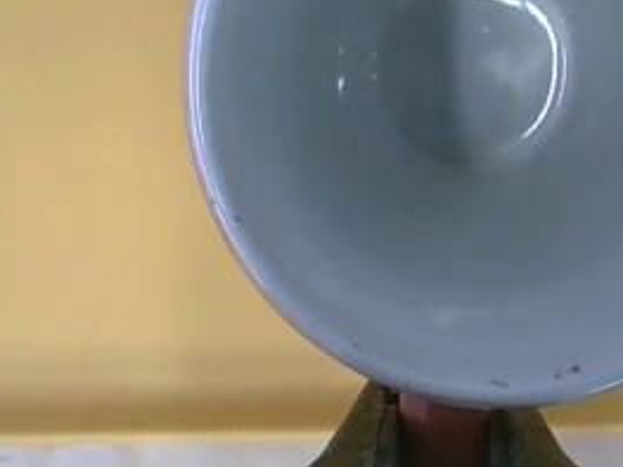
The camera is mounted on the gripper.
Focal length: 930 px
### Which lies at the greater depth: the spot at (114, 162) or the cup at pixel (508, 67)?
the spot at (114, 162)

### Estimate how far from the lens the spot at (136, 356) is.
205 mm

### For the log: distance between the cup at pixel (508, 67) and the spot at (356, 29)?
23 mm

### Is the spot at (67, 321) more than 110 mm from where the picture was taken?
yes

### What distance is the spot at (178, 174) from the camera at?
205 mm

